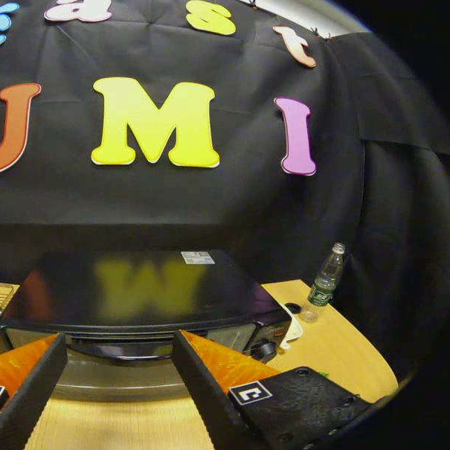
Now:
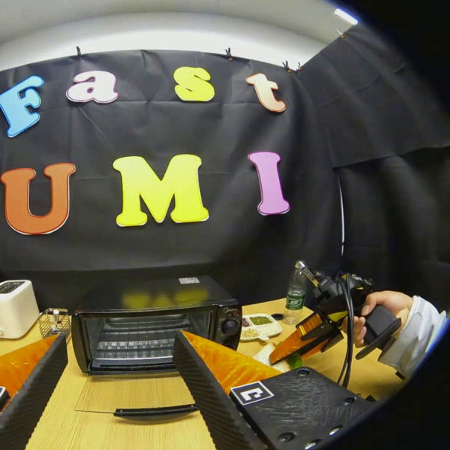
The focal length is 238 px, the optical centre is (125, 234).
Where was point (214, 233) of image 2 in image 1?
[224, 187]
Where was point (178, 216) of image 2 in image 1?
[178, 157]
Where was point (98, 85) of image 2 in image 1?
[87, 5]
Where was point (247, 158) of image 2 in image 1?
[272, 102]
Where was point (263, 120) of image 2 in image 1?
[291, 70]
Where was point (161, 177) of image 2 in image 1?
[159, 105]
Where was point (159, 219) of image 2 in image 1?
[152, 158]
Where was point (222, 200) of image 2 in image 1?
[238, 145]
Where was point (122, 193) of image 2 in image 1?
[102, 120]
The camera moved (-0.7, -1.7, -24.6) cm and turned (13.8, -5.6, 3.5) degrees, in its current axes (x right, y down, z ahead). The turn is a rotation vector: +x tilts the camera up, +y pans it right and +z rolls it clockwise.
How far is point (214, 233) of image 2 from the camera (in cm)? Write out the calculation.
Same point in image 1: (224, 187)
Lens distortion: too large to triangulate
Depth: about 85.1 cm
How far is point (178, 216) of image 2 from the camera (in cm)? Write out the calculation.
Same point in image 1: (178, 157)
Lens distortion: too large to triangulate
Depth: about 86.4 cm
